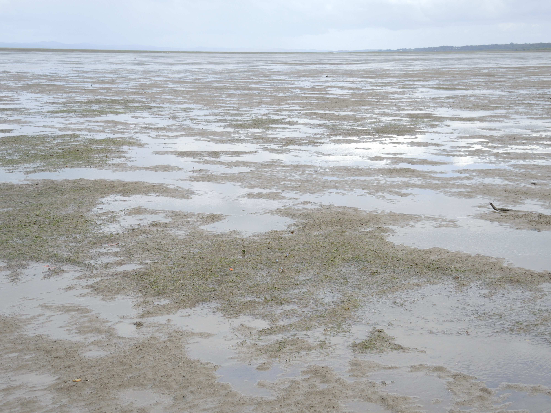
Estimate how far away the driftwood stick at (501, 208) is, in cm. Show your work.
Endpoints: (489, 202), (511, 210)
Actual span ≈ 24.0 cm
Span in the image = sqrt((511 - 489)^2 + (210 - 202)^2) = 23 px
Focal length ≈ 920 px
Depth = focal length * actual span / span in the image = 920 * 24.0 / 23 = 960.0 cm
